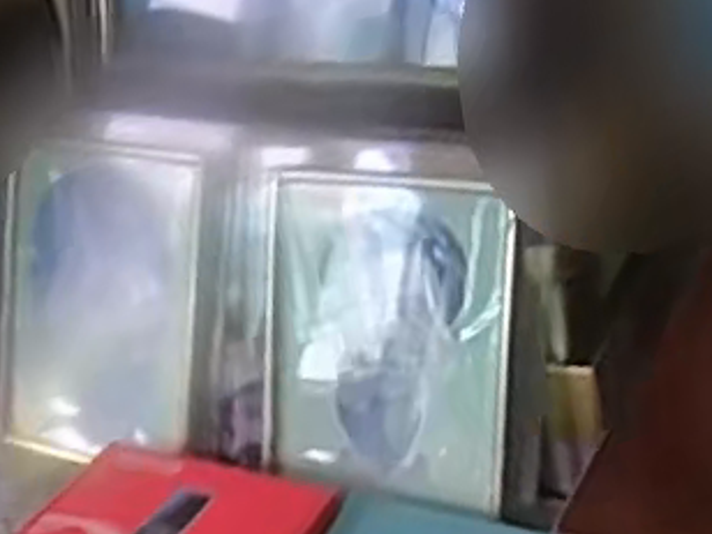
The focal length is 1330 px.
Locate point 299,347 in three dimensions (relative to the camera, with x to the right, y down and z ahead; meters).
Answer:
(-0.030, 0.044, 0.714)

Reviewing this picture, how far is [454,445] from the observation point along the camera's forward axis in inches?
26.60

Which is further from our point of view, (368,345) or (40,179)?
(40,179)

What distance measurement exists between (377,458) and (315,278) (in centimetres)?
10.0

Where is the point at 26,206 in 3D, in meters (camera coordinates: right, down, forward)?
(-0.194, -0.035, 0.792)

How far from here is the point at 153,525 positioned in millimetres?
661

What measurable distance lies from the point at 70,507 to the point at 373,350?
0.18 metres

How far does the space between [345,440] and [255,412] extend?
6.2cm

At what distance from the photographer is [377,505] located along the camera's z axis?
688mm

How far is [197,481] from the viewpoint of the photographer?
686mm

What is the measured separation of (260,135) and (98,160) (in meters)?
0.11

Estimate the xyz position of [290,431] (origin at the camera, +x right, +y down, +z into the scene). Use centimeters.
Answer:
(-3.6, 8.9, 71.9)

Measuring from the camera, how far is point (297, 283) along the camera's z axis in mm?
710

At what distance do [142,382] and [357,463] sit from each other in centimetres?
14.2

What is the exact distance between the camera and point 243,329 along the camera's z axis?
2.389 feet

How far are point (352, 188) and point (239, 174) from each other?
6.7cm

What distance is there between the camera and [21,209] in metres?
0.79

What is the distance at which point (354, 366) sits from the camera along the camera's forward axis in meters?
0.70

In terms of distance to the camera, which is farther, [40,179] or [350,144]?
[40,179]

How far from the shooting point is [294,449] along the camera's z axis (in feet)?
2.35
